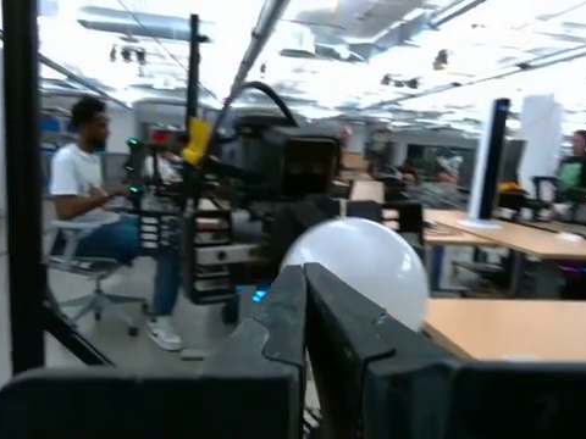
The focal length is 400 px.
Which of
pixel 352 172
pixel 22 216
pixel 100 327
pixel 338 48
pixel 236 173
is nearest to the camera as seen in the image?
pixel 236 173

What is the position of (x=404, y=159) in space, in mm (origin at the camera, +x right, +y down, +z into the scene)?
(1296, -711, 4767)

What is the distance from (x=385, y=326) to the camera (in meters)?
0.071

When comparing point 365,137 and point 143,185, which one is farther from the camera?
point 365,137

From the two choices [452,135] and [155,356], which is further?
[452,135]

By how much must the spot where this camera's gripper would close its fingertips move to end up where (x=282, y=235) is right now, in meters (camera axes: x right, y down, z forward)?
(-0.008, -0.008, 0.123)

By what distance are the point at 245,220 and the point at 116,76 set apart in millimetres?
4841

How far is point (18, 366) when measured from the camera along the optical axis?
50.4cm

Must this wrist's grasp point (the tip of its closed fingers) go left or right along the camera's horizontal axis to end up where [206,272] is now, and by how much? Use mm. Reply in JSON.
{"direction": "left", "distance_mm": 53}

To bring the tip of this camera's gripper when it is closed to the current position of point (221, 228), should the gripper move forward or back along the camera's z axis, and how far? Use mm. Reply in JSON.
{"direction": "forward", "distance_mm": 126}

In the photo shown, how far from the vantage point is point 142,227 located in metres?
1.968

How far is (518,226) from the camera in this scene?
9.583ft

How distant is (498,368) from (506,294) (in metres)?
3.825

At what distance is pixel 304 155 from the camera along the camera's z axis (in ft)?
0.887

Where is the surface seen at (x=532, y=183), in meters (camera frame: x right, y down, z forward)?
(2.083, -0.316, 3.627)

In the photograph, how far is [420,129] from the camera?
193.01 inches

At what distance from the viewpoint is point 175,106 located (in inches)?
175.07

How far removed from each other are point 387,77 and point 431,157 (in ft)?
3.523

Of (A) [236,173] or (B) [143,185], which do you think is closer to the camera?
(A) [236,173]

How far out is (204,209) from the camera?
0.223 meters

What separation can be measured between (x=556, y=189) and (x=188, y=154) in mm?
3926

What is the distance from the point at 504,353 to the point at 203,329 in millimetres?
1827

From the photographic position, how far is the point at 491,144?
2772 mm

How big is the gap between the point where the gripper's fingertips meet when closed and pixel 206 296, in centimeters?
13.6

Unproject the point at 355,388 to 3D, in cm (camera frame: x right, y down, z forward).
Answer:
(1.0, 2.7, 6.6)

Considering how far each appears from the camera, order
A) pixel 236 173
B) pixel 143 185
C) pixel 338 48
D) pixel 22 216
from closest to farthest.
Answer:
1. pixel 236 173
2. pixel 22 216
3. pixel 143 185
4. pixel 338 48

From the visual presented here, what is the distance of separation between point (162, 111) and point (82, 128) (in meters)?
2.536
